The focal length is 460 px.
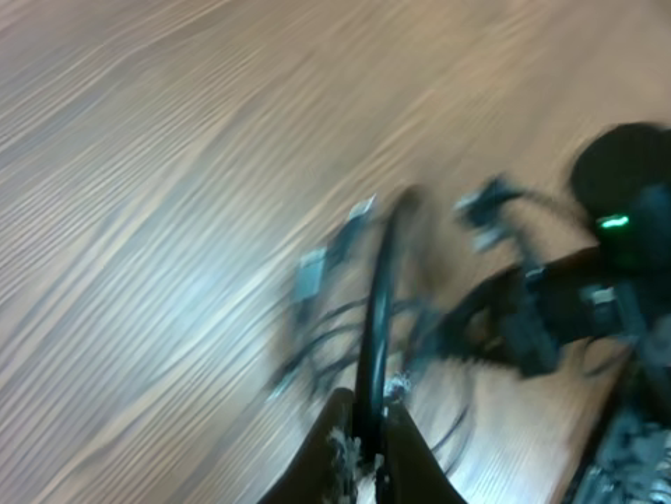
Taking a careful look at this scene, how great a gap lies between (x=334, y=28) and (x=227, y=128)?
0.587ft

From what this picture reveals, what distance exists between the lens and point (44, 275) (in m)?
0.38

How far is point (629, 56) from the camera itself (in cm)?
63.1

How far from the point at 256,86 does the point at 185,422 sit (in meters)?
0.32

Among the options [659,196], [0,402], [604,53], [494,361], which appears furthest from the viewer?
[604,53]

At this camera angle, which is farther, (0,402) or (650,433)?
(650,433)

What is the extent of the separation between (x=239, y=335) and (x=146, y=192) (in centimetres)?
15.0

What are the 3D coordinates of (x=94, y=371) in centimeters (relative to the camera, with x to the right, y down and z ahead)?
(-18.7, 9.3, 36.8)

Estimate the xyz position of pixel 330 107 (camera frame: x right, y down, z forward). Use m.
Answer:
(-0.004, -0.153, 0.483)

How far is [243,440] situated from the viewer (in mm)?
379

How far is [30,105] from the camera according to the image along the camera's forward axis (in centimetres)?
41.1

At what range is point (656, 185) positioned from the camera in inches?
8.31

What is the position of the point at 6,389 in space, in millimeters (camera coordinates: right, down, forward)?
(-241, 101, 352)

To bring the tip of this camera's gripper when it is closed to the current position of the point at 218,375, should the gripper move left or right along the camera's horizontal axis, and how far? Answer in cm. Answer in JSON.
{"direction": "left", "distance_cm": 10.3}

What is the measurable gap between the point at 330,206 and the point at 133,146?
18.6cm

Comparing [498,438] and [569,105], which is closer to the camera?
[498,438]

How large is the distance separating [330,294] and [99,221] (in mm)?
207

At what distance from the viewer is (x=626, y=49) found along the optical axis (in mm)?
634

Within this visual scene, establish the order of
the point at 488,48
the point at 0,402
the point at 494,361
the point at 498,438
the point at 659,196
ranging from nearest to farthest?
1. the point at 659,196
2. the point at 494,361
3. the point at 0,402
4. the point at 498,438
5. the point at 488,48

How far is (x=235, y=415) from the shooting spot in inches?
15.06

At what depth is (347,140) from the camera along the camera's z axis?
0.48 m

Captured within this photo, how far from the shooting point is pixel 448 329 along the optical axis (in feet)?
1.18

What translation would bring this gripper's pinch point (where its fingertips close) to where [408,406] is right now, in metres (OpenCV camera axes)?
(0.062, 0.110, 0.324)

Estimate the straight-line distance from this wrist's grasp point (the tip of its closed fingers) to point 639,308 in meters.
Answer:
0.25

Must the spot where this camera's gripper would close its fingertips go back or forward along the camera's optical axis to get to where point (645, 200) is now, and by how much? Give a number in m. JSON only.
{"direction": "forward", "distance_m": 0.121}

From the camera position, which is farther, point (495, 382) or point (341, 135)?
point (341, 135)

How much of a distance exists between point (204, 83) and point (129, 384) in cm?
28.4
